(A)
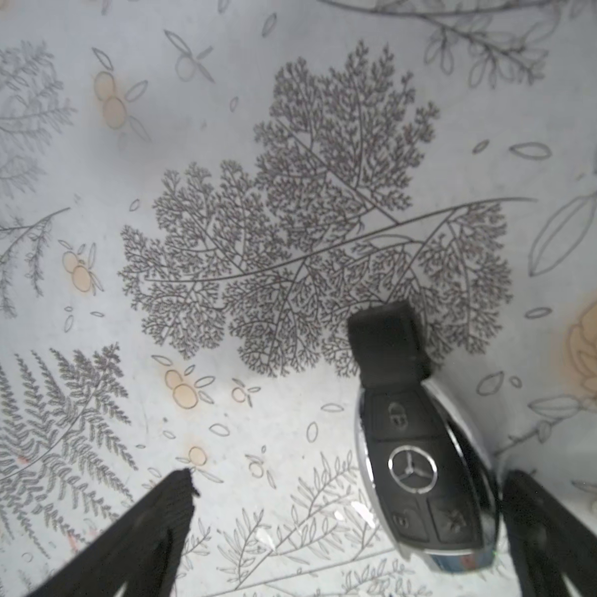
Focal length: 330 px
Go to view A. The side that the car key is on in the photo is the right.
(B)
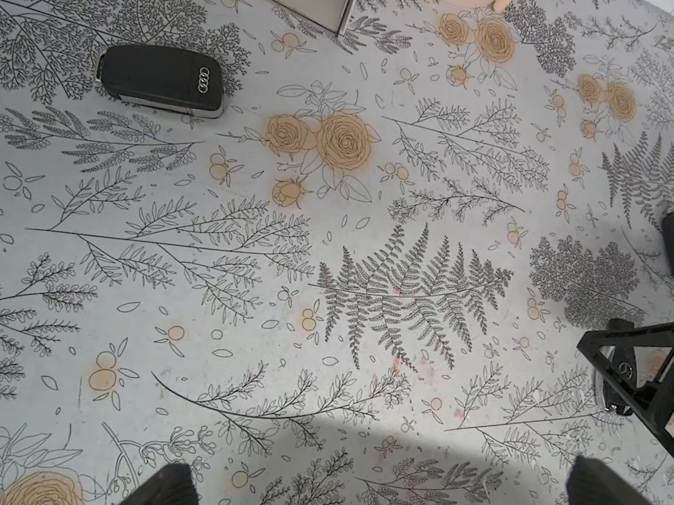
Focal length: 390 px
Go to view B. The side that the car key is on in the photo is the left.
